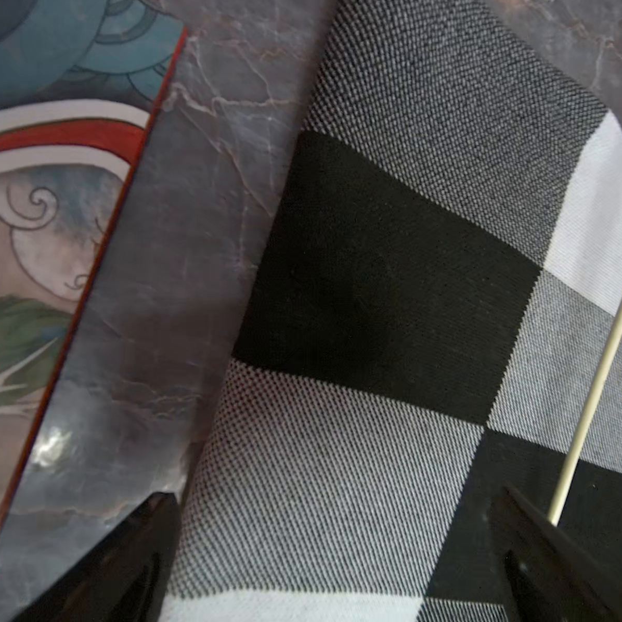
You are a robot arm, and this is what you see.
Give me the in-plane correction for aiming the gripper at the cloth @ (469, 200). Jog 5.8 cm right and 5.9 cm up.
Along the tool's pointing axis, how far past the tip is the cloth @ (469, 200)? 8.8 cm along the approach axis.
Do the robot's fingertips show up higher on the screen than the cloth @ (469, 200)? No.
